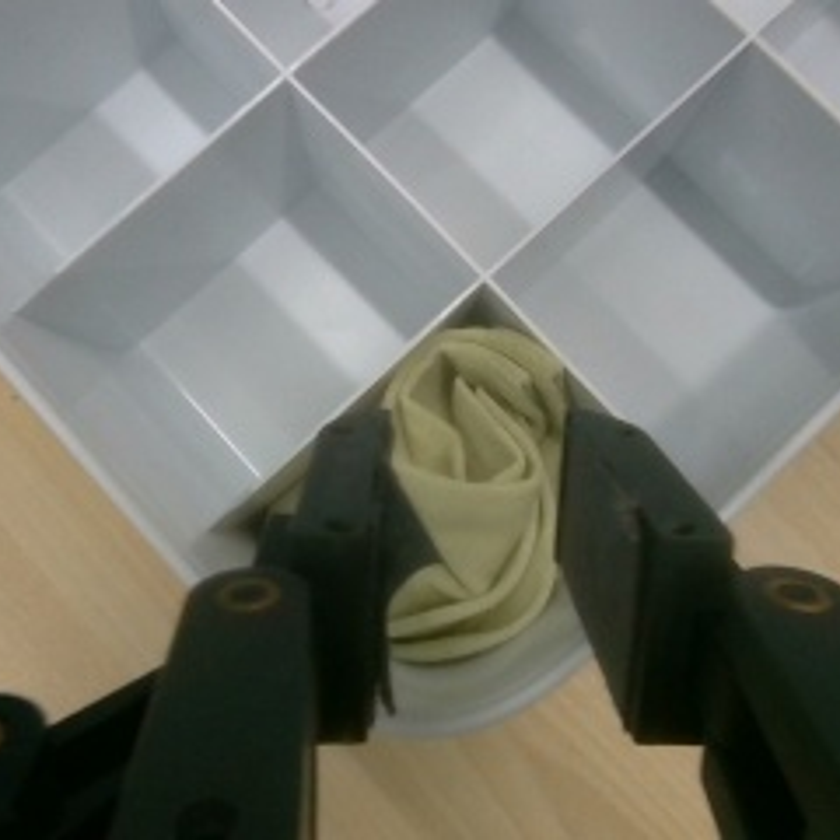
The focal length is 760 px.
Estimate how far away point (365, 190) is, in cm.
17.9
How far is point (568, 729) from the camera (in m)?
0.201
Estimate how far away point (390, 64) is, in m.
0.193
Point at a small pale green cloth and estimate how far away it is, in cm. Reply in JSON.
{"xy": [474, 393], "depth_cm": 15.6}
